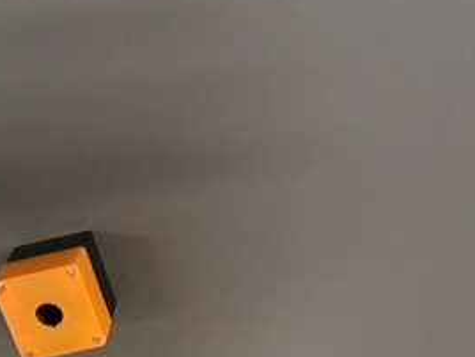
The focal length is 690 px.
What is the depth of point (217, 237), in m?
0.60
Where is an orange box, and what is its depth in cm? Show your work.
Position in the image: (52, 288)
Edge pixels: (40, 243), (67, 351)
Apparent size = sqrt((67 - 40)^2 + (351 - 243)^2) = 111 px
Physical size ≈ 9.4 cm
Depth = focal length * physical size / apparent size = 690 * 9.4 / 111 = 58.4 cm
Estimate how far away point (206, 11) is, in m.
0.53
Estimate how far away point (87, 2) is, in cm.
52.5
